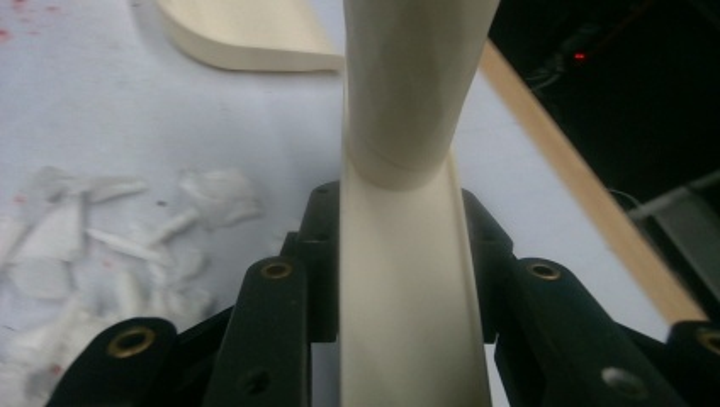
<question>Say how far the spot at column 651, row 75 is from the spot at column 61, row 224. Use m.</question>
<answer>1.693 meters</answer>
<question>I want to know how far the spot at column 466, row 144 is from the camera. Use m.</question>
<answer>0.257 meters</answer>
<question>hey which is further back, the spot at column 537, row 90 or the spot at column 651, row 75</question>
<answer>The spot at column 537, row 90</answer>
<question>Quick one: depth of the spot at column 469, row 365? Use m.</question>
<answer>0.068 meters</answer>
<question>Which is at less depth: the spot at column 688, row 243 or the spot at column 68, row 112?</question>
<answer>The spot at column 68, row 112</answer>
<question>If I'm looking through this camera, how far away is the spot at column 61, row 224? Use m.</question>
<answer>0.128 meters</answer>
